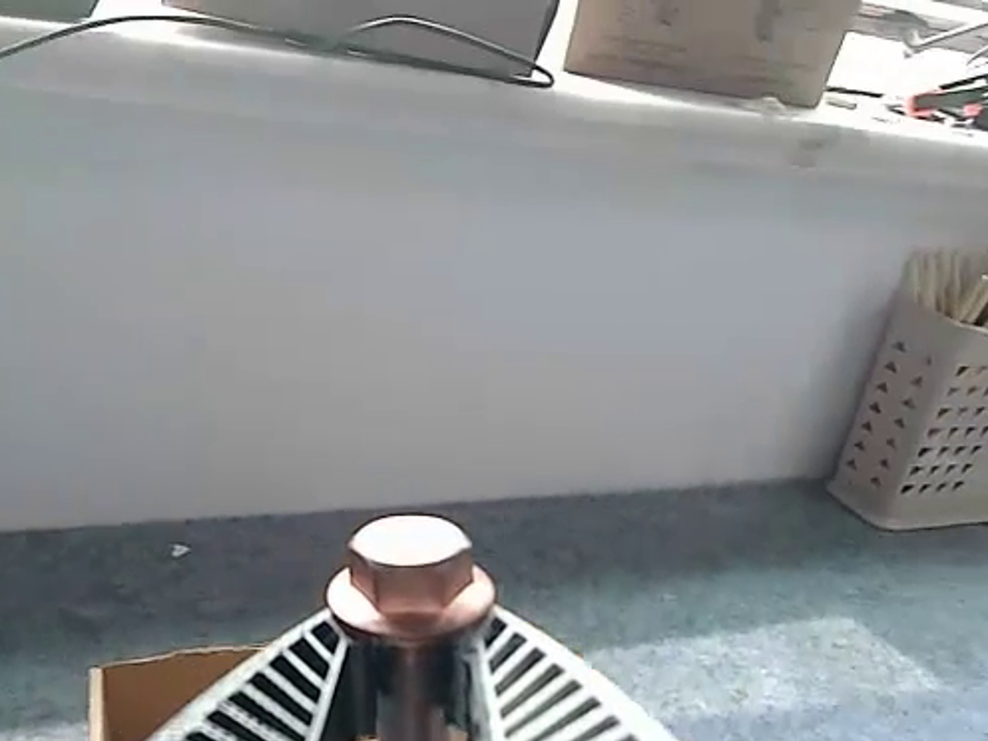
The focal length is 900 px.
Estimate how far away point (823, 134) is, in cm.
52.8
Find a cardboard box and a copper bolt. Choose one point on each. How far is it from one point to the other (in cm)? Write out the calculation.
Cardboard box: at (734, 48), depth ~ 52.8 cm
Copper bolt: at (411, 592), depth ~ 11.6 cm
Difference across the image ~ 31.8 cm
Depth difference = 52.8 - 11.6 = 41.2 cm
Total distance = sqrt(difference across the image**2 + depth difference**2) = sqrt(31.8**2 + 41.2**2) = 52.0 cm
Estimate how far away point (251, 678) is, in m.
0.110
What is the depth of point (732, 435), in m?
0.663
